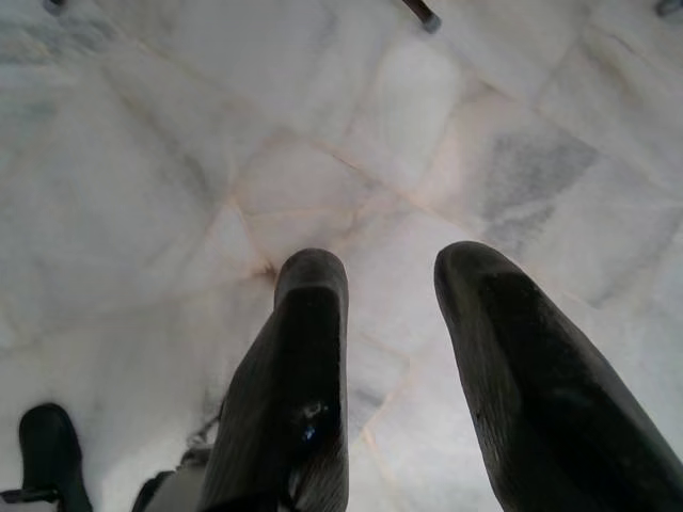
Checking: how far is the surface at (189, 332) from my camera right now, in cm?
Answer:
65.7
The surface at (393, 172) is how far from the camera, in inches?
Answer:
28.0
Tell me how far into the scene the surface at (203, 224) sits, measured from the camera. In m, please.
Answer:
0.676
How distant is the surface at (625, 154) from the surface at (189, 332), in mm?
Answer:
823
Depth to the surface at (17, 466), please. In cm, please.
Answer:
61.9
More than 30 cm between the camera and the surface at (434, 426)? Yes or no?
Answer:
Yes
